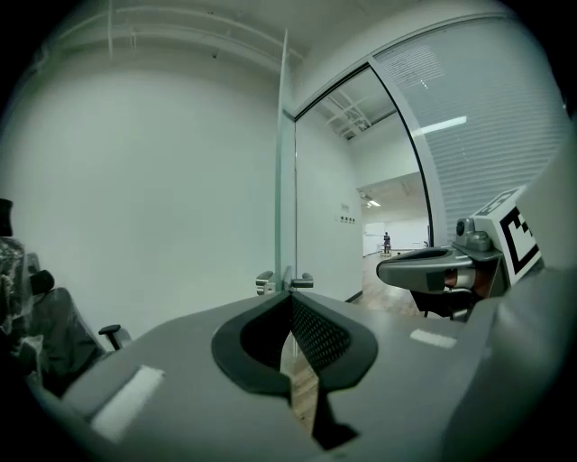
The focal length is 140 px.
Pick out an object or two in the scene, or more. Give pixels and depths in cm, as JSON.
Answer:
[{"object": "handle", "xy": [303, 283], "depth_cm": 27.9}]

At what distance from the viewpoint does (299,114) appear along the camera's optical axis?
3.496 feet

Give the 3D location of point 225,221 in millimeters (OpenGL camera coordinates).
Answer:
(-456, 56, -921)

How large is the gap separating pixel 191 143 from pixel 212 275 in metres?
1.012

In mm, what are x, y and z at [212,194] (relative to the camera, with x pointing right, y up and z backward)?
(-555, 251, -885)

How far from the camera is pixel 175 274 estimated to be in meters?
0.717

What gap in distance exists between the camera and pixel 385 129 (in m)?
1.873

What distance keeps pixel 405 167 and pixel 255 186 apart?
8.085ft

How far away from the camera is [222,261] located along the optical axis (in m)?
0.888

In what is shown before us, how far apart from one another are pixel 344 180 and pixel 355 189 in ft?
1.373

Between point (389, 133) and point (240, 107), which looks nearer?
point (240, 107)

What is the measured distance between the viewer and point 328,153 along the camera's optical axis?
1.928 metres

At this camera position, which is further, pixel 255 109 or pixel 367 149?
pixel 367 149

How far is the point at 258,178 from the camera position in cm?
109.4

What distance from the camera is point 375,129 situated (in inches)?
79.23

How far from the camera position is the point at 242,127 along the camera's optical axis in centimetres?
103.6

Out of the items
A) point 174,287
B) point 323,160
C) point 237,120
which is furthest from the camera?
point 323,160

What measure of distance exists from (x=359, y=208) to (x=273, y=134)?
6.566 ft
